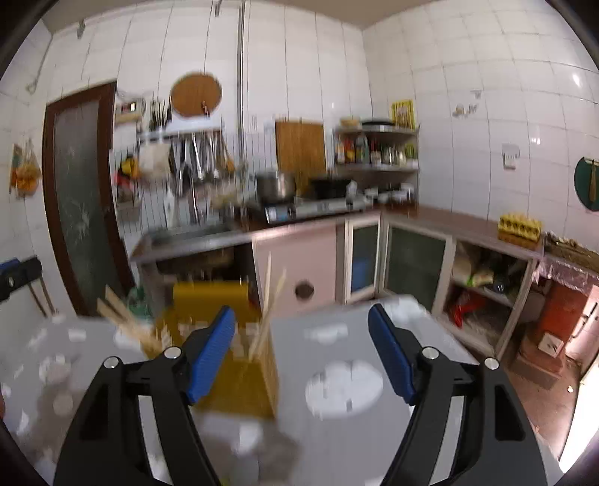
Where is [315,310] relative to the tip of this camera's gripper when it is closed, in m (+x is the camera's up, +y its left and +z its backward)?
(-0.408, -0.100, -1.398)

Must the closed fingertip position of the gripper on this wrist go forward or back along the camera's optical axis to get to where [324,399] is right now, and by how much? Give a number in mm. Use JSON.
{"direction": "forward", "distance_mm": 141}

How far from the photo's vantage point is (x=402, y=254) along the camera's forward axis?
4.736ft

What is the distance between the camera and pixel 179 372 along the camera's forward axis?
0.06 metres

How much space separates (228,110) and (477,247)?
188.2 cm

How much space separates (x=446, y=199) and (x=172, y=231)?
200.1cm

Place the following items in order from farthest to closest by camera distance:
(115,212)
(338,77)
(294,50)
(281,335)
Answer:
(338,77) → (294,50) → (115,212) → (281,335)

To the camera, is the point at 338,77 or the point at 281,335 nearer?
the point at 281,335

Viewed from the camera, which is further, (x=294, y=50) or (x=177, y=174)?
(x=294, y=50)

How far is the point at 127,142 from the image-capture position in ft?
3.52

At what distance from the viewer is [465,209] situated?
143.1 centimetres

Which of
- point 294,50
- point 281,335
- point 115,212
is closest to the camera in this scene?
point 281,335

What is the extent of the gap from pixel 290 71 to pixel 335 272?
63.80 inches

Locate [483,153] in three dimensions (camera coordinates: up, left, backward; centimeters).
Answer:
(66.7, -131.8, -117.5)

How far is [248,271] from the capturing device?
125.8 centimetres

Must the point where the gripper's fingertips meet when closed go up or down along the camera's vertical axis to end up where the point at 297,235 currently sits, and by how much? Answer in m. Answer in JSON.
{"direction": "up", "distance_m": 0.090}

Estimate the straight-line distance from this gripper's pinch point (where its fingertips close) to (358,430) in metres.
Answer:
0.23

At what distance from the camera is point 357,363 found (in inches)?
13.01

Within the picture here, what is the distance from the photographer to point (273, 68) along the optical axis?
1408 mm

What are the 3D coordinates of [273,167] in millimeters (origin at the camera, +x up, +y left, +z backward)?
(579, 204, -1645)

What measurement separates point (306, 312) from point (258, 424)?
128.2 cm

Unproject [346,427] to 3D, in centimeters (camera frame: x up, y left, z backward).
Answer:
(-23.3, -5.9, -22.3)

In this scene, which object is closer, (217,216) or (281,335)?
(281,335)

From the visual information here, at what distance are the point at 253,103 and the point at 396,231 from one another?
4.473 ft

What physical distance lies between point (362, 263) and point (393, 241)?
26.3 centimetres

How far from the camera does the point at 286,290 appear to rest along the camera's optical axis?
1362 millimetres

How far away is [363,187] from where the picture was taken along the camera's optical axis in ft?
6.81
